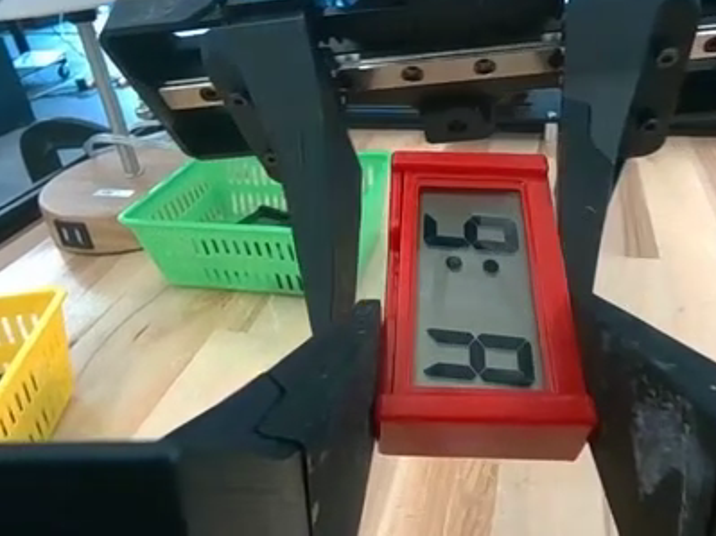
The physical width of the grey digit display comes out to 21 millimeters.
